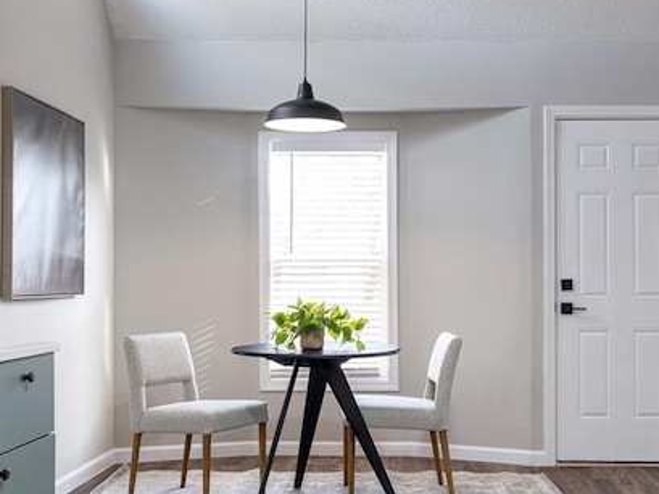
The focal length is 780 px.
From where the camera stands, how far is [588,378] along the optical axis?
4.64m

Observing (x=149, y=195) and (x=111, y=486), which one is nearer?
(x=111, y=486)

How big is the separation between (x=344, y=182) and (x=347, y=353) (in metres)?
1.62

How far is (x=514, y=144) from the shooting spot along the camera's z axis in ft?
15.7

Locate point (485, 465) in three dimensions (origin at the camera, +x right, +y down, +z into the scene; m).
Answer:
(0.95, 1.33, 4.62)

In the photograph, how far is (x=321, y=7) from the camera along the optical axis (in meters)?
4.72

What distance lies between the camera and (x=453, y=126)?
16.2 feet

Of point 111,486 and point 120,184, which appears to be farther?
point 120,184

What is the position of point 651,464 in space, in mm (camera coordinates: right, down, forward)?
(1957, 1321, 4570)

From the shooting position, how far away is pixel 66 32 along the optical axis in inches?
169

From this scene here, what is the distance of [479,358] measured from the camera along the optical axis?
4799 mm

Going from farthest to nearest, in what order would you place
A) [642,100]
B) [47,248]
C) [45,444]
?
[642,100], [47,248], [45,444]

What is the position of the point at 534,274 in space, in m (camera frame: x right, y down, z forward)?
(1.26, 0.17, 4.71)

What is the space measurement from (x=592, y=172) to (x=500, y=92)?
0.75m

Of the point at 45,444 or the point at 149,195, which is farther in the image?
the point at 149,195

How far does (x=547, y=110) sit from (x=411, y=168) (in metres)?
0.91

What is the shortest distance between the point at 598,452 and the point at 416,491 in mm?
1338

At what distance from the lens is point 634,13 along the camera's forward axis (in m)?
4.58

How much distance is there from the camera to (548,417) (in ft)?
15.2

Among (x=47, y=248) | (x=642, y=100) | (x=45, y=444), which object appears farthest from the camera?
(x=642, y=100)

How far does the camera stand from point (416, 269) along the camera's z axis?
4951mm

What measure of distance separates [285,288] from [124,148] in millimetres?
1332

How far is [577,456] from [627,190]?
1.66 meters
